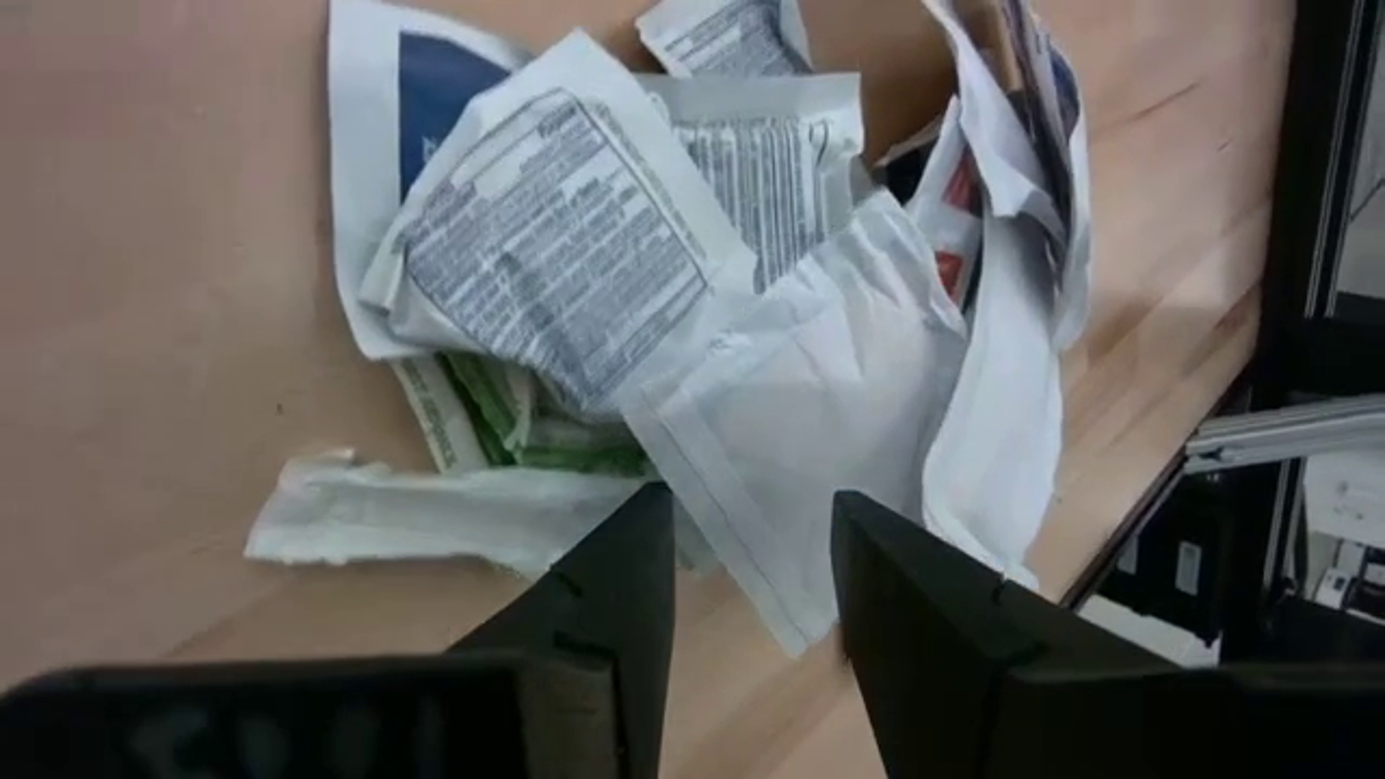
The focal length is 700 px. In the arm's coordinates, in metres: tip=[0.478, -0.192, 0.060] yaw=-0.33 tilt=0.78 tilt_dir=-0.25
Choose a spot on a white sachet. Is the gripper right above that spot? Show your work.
White sachet: pixel (810, 412)
Going straight down, the gripper lands at: (749, 512)
Gap right in the picture ≈ 0.013 m
Gap up in the picture ≈ 0.014 m
Picture right, in the arm's axes = (cos(yaw), sin(yaw)) = (cos(-0.33), sin(-0.33)) = (0.946, -0.324)
Picture up, in the arm's axes = (-sin(yaw), cos(yaw)) = (0.324, 0.946)
Move = gap right · picture right + gap up · picture up = 0.013 · (0.946, -0.324) + 0.014 · (0.324, 0.946) = (0.017, 0.009) m
New position = tip + move = (0.478, -0.192) + (0.017, 0.009) = (0.495, -0.183) m
Length of the move = √(0.017² + 0.009²) = 0.019 m
Lined up (within 0.02 m)? 0.019 < 0.02, so yes
